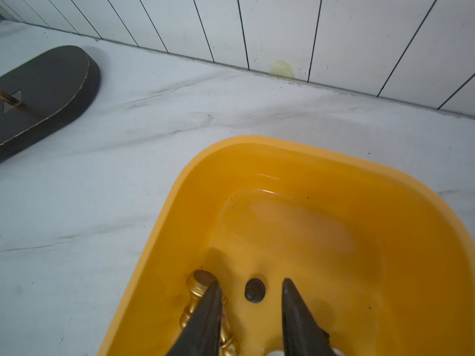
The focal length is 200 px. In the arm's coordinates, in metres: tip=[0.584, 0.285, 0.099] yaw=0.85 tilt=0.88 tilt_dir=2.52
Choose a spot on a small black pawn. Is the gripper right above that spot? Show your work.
Small black pawn: at (254, 290)
Where the gripper would land: (260, 284)
Error right in the picture ≈ -0.005 m
Error up in the picture ≈ -0.004 m
Picture right, in the arm's axes = (cos(yaw), sin(yaw)) = (cos(0.85), sin(0.85)) = (0.660, 0.751)
Picture up, in the arm's axes = (-sin(yaw), cos(yaw)) = (-0.751, 0.660)
Move = error right * picture right + error up * picture up = -0.005 * (0.660, 0.751) + (-0.004) * (-0.751, 0.660) = (0.000, -0.006) m
Goal = tip + move = (0.584, 0.285) + (0.000, -0.006) = (0.584, 0.279) m
Length of the move = sqrt(0.000^2 + (-0.006)^2) = 0.006 m
Lined up (within 0.02 m)? 0.006 < 0.02, so yes
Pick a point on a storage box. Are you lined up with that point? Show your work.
Storage box: at (311, 163)
Where the gripper would land: (260, 284)
Error right in the picture ≈ 0.038 m
Error up in the picture ≈ 0.068 m
Picture right, in the arm's axes = (cos(yaw), sin(yaw)) = (cos(0.85), sin(0.85)) = (0.660, 0.751)
Picture up, in the arm's axes = (-sin(yaw), cos(yaw)) = (-0.751, 0.660)
Move = error right * picture right + error up * picture up = 0.038 * (0.660, 0.751) + 0.068 * (-0.751, 0.660) = (-0.026, 0.073) m
Goal = tip + move = (0.584, 0.285) + (-0.026, 0.073) = (0.558, 0.358) m
Length of the move = sqrt((-0.026)^2 + 0.073^2) = 0.077 m
Lined up (within 0.02 m)? 0.077 >= 0.02, so no
